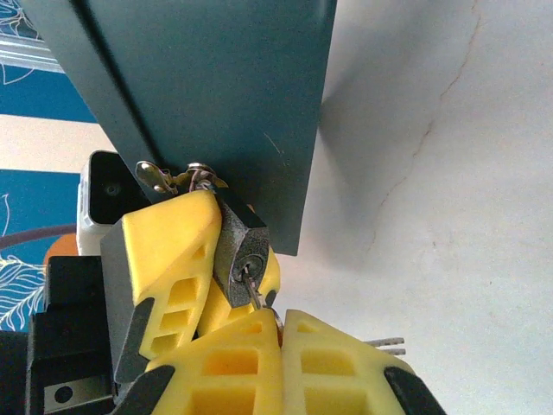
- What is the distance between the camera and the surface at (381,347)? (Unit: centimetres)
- Approx. 17.9 centimeters.
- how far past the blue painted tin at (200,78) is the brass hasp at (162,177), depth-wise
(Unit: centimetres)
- Approx. 3.6 centimeters.
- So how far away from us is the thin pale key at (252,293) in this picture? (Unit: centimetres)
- Approx. 11.3 centimeters.
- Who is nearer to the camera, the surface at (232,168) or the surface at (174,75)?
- The surface at (174,75).
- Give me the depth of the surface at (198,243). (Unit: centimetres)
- Approx. 10.5 centimeters.
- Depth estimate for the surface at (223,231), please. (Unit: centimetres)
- Approx. 10.8 centimeters.
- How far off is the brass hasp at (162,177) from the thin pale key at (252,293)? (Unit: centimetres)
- Approx. 5.6 centimeters.
